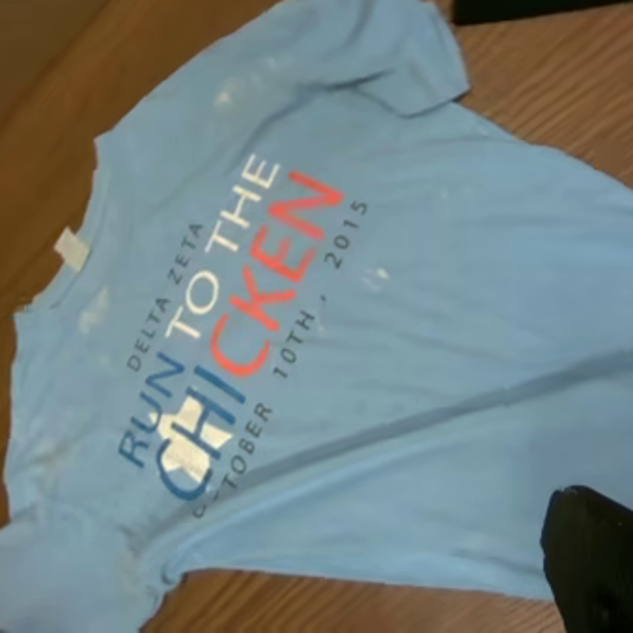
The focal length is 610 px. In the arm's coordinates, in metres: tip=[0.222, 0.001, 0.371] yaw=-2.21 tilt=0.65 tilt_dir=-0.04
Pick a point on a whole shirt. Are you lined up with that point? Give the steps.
Whole shirt: at (378, 316)
Spot straight below the gripper: (468, 390)
Error right in the picture: about -0.068 m
Error up in the picture: about 0.056 m
Picture right, in the arm's axes = (cos(yaw), sin(yaw)) = (cos(-2.21), sin(-2.21)) = (-0.597, -0.803)
Picture up, in the arm's axes = (-sin(yaw), cos(yaw)) = (0.803, -0.597)
Move = error right * picture right + error up * picture up = -0.068 * (-0.597, -0.803) + 0.056 * (0.803, -0.597) = (0.086, 0.021) m
New position = tip + move = (0.222, 0.001) + (0.086, 0.021) = (0.308, 0.022) m
Length of the move = sqrt(0.086^2 + 0.021^2) = 0.089 m
Lined up (within 0.02 m)? 0.089 >= 0.02, so no
